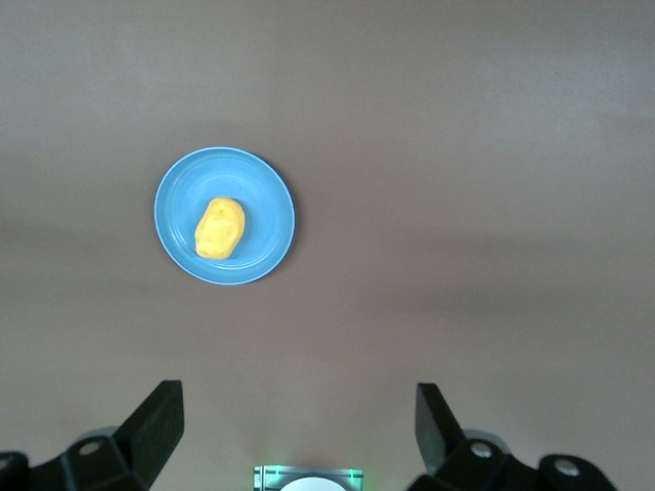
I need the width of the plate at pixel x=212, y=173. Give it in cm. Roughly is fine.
About 20 cm across.

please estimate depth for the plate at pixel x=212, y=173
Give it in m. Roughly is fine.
Depth: 0.56 m.

